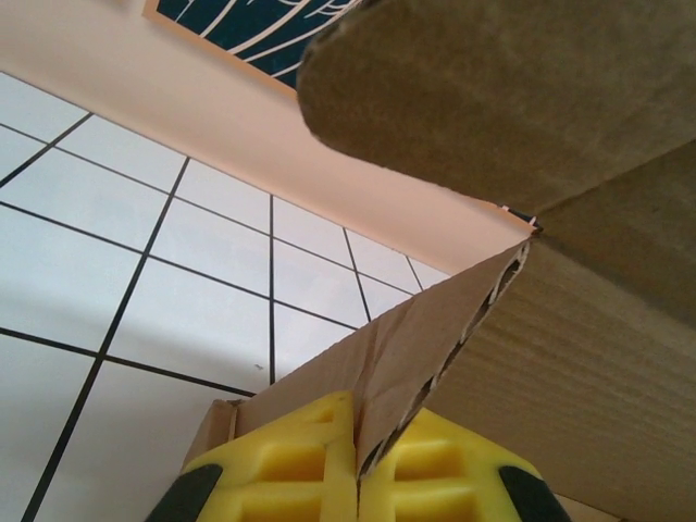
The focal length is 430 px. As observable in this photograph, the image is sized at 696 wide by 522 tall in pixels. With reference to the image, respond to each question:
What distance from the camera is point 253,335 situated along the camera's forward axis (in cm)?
30.3

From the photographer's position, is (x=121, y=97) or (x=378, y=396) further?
(x=121, y=97)

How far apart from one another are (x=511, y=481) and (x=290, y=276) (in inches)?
13.30

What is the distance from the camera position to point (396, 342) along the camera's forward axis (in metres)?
0.09

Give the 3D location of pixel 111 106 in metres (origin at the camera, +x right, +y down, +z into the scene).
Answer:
(-0.257, -0.172, 0.466)

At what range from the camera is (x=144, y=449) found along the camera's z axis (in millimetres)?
201

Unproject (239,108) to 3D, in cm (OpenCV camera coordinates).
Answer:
(-12.1, -17.7, 49.0)

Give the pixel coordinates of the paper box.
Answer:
(566, 393)

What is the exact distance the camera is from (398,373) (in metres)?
0.08

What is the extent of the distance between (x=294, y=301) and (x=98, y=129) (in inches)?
10.15

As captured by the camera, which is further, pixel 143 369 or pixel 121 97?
pixel 121 97

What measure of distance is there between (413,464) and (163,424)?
183 millimetres

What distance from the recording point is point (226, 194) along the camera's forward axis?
45.1 cm

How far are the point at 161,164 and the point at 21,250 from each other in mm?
195

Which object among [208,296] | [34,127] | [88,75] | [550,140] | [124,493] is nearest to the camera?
[550,140]

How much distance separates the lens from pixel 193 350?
0.26 meters

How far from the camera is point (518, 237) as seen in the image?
650mm

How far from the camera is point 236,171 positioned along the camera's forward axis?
1.690ft
